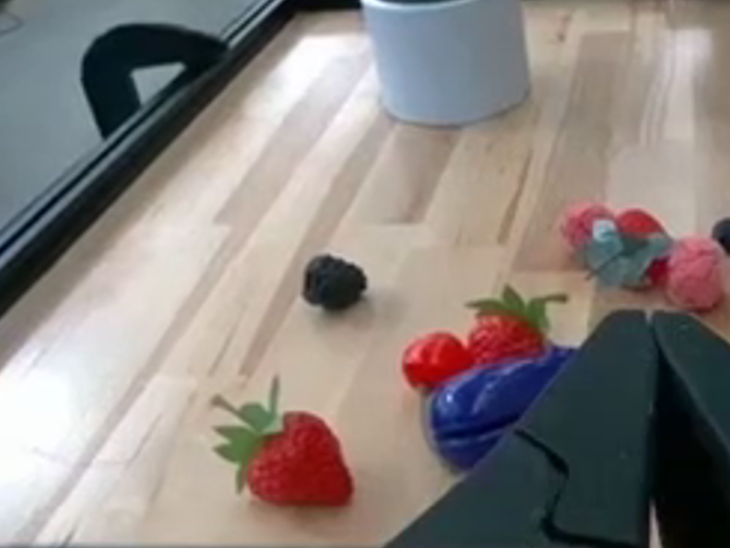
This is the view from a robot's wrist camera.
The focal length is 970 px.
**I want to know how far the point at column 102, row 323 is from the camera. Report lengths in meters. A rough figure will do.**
0.45

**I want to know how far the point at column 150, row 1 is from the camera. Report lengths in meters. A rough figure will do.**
3.98

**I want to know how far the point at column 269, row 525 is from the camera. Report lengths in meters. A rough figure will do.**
0.33

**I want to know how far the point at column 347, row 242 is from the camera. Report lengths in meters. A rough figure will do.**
0.46

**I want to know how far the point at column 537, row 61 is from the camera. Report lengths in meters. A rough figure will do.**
0.62

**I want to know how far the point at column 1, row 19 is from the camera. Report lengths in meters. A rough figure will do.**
4.17

